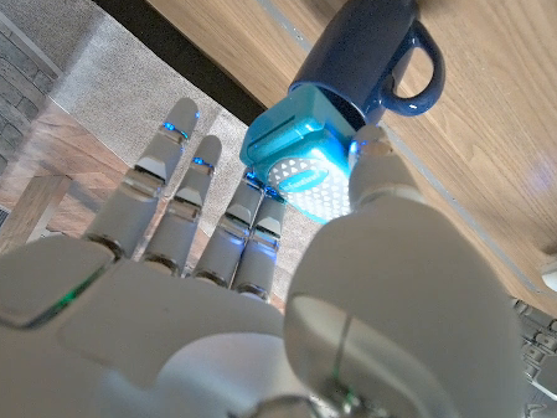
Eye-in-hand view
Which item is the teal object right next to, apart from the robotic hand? The teal object is right next to a dark blue mug.
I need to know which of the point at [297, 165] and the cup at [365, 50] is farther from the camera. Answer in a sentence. That's the cup.
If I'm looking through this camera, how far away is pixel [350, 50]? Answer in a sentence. Pixel [350, 50] sits about 0.222m away.
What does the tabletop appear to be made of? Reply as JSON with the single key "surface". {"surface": "wood"}
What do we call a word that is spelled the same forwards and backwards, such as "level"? It is called a palindrome.
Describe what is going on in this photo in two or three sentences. A pale grey robotic hand with small glowing blue lights on its fingers reaches toward a teal object with a white patterned panel. A dark blue mug is right beside that object, with a wood-grain tabletop behind it. The view is tilted, and patches of floor can be seen beyond the table.
